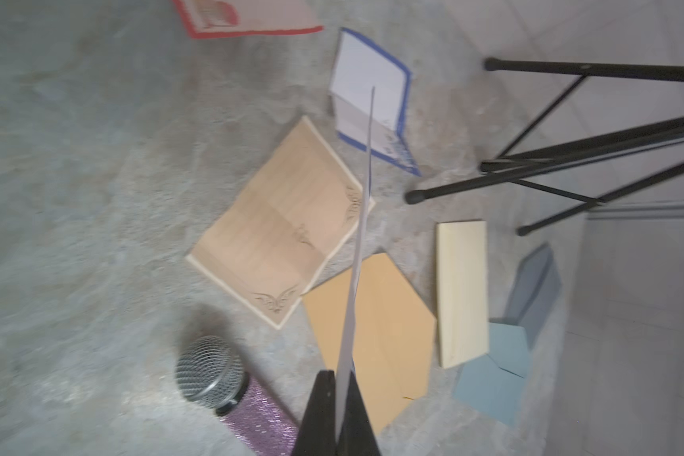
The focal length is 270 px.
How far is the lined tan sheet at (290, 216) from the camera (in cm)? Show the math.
True size ≈ 18.2 cm
Edges: (232, 293), (337, 156)
Size in pixels = √((337 − 232)² + (293 − 156)²) = 173 px
Distance from the camera = focal length × true size ÷ size in pixels = 270 × 18.2 ÷ 173 = 28.4 cm
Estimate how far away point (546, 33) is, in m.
0.413
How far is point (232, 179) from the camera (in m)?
0.259
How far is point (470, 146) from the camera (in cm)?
45.0
